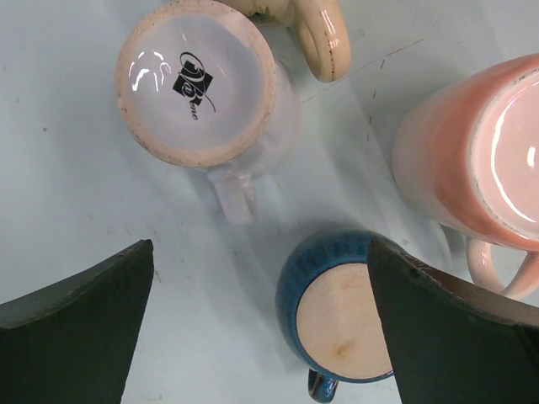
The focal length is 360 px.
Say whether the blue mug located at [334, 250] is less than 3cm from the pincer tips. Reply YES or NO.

NO

